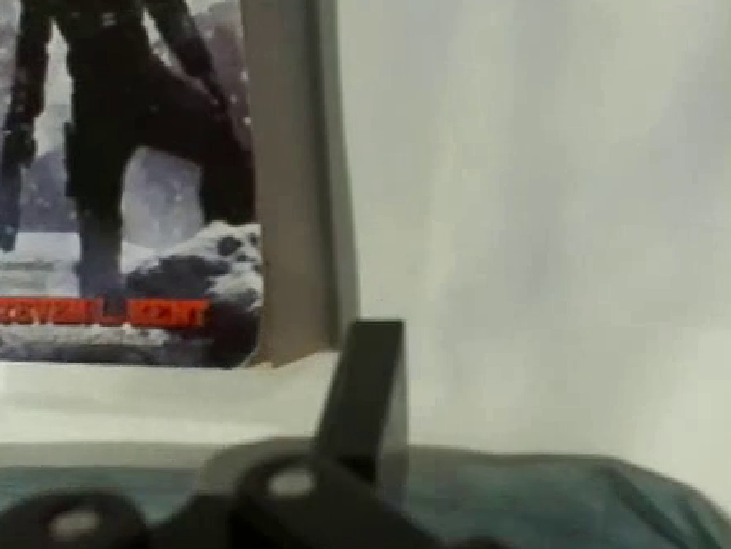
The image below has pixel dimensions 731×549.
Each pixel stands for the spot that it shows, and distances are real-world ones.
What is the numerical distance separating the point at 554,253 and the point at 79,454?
0.15 m

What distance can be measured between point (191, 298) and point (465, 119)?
78 mm

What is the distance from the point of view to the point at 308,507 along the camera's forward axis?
4.46 inches

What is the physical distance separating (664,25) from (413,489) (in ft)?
0.38

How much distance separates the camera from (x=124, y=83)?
296 mm

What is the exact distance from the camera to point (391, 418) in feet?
0.44

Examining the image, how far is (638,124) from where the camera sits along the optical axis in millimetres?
265

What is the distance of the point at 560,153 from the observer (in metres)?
0.27

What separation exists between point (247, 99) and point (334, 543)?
0.18 m

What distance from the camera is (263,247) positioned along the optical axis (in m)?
0.28

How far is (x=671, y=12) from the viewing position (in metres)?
0.26

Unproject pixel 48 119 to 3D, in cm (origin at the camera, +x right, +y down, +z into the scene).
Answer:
(-7.8, -3.9, 30.9)

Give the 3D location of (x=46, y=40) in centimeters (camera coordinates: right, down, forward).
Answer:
(-7.8, -5.8, 30.6)

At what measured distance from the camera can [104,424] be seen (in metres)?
0.35

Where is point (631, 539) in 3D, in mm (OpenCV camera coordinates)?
(57, 57, 257)

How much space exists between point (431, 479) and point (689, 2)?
12.1cm

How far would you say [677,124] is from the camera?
0.26 m
